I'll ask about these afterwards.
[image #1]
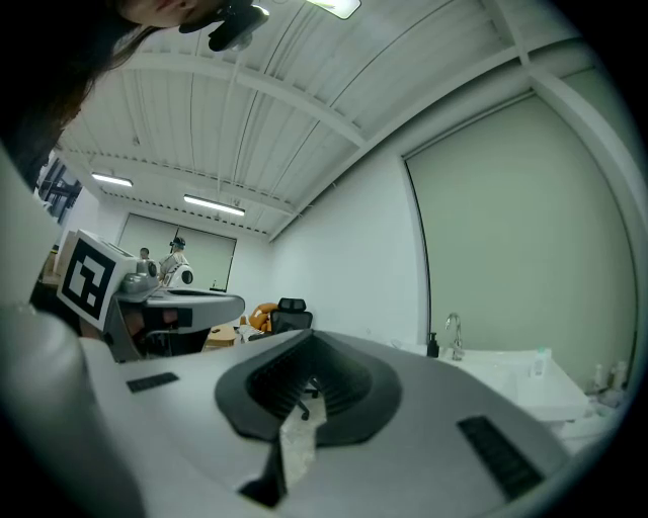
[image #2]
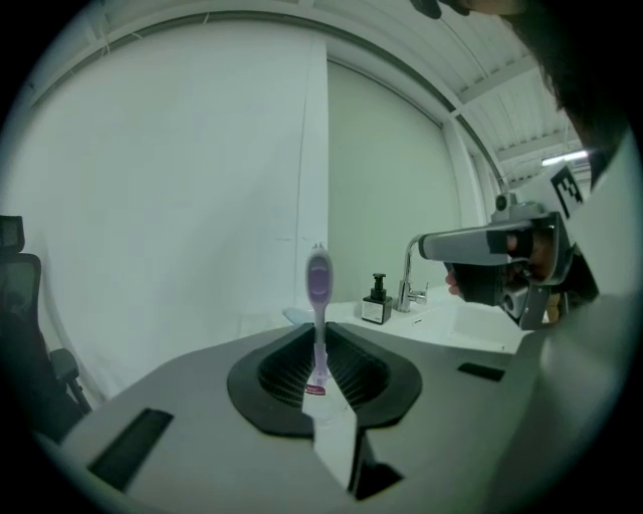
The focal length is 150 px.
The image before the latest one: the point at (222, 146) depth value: 1.62 m
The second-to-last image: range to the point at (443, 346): 0.80 m
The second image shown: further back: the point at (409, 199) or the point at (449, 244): The point at (409, 199)
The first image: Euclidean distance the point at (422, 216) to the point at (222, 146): 2.58 m
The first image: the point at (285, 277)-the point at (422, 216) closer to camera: The point at (422, 216)
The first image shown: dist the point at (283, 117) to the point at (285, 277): 2.65 m
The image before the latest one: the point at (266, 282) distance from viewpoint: 4.27 m
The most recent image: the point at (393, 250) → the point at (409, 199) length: 0.38 m
